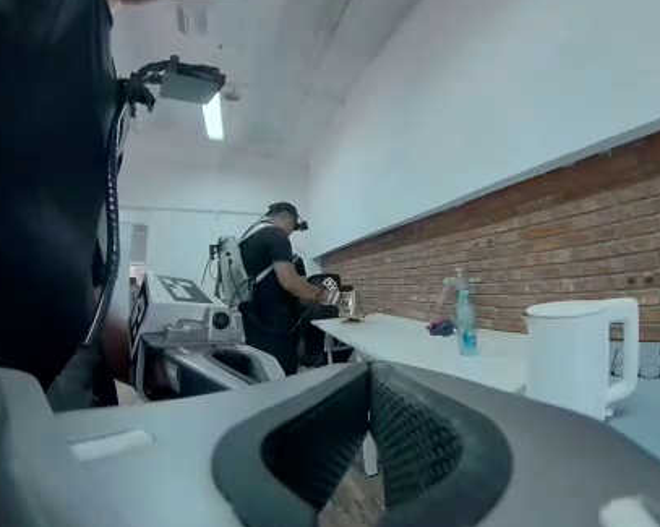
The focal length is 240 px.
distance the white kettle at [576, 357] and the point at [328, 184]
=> Close to 3.08 m.
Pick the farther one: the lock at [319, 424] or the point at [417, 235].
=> I can't see the lock here.
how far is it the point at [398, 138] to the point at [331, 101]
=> My estimate is 1.54 m.
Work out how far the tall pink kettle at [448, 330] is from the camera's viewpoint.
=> This photo doesn't show any tall pink kettle.
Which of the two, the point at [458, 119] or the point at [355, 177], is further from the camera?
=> Probably the point at [355, 177].
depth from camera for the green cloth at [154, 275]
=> I don't see the green cloth anywhere in the frame.
